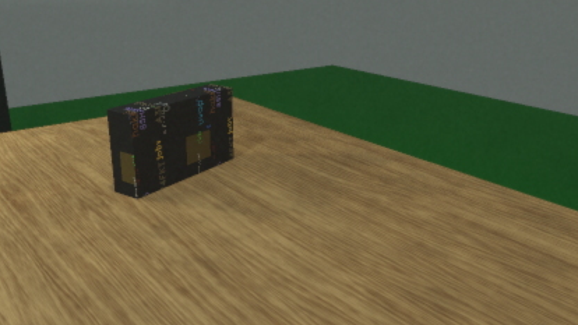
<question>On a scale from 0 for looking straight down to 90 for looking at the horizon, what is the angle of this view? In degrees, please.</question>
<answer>70</answer>
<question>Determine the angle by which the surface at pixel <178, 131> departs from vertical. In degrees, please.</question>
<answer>0</answer>
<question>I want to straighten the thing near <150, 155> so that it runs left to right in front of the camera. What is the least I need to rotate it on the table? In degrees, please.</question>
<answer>56</answer>
